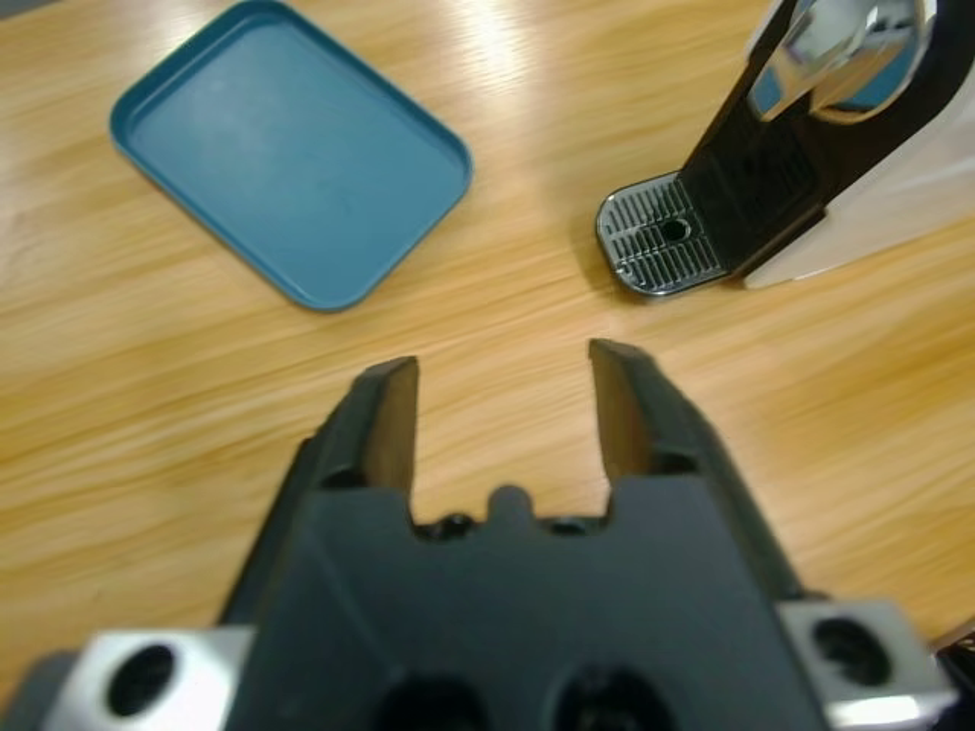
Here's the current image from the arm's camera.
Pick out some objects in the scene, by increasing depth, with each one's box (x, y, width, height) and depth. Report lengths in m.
coffee machine: [597, 0, 378, 295]; 0.196 m
blue tray: [110, 0, 362, 311]; 0.330 m

